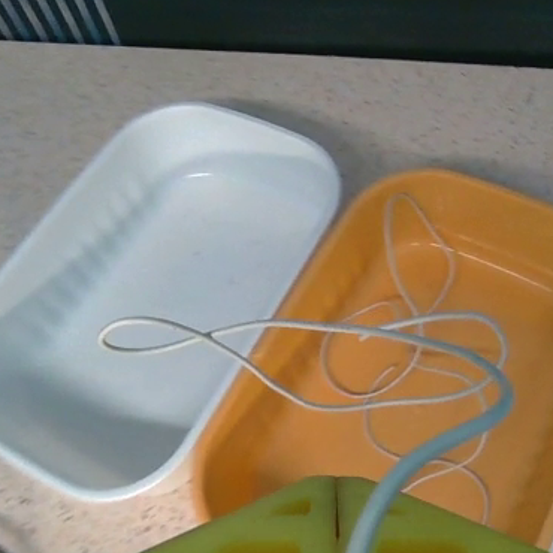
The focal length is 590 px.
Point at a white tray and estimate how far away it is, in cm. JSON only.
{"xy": [196, 217], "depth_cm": 42.6}
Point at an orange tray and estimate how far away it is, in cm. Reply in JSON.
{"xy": [541, 271], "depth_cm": 36.2}
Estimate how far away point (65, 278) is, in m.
0.38
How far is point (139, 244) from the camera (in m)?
0.42
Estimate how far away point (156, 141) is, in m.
0.41
